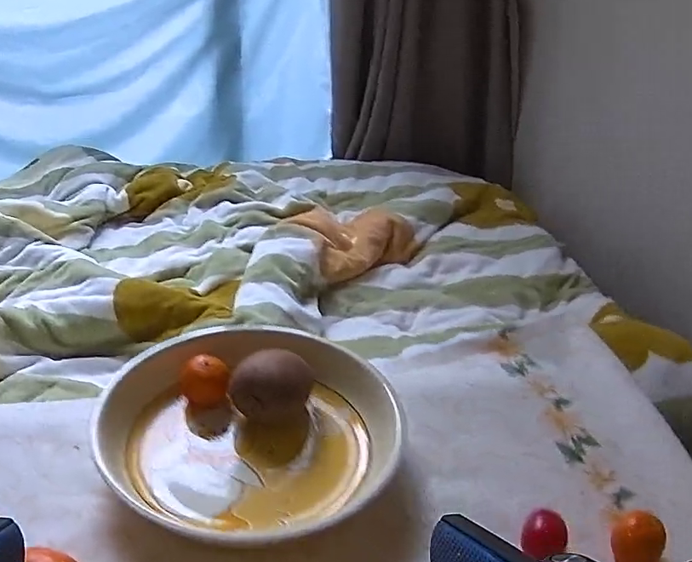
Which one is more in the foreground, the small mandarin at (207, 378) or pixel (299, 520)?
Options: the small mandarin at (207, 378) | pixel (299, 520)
pixel (299, 520)
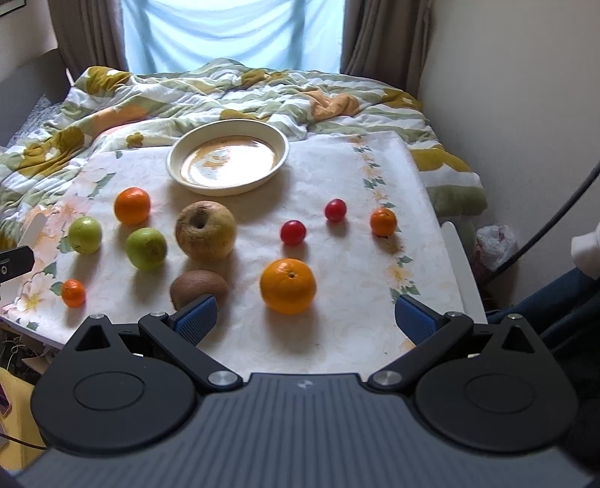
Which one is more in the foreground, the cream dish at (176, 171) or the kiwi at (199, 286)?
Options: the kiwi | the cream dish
the kiwi
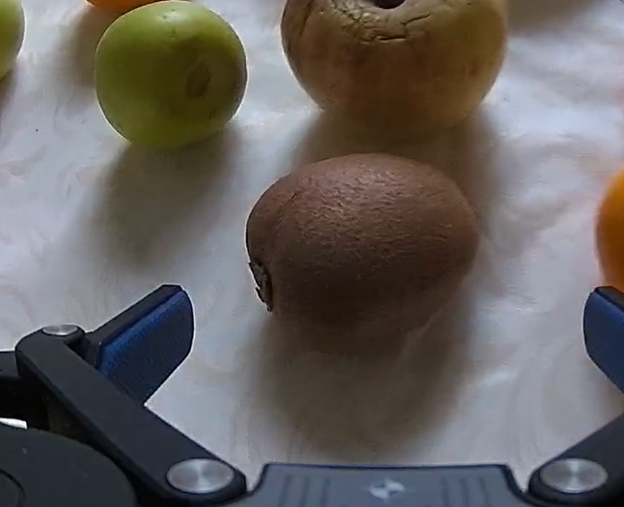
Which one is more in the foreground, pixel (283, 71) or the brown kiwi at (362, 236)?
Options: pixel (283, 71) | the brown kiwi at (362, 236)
the brown kiwi at (362, 236)
